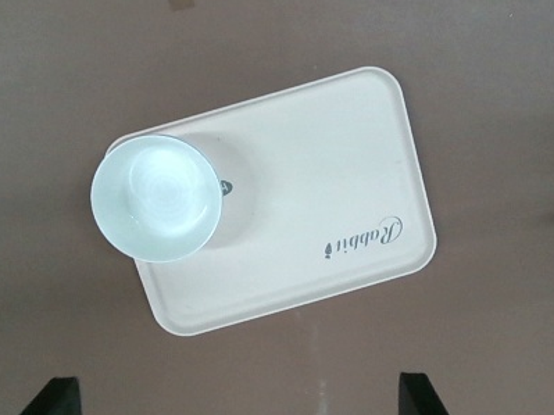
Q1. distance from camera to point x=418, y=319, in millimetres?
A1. 591 millimetres

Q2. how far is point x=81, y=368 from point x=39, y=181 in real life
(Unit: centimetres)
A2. 20.8 centimetres

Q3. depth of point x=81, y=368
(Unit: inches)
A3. 23.2 inches

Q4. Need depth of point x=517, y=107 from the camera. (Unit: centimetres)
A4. 54.3 centimetres

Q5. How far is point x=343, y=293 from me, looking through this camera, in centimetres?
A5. 58.0 centimetres

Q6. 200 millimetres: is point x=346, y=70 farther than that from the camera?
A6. yes

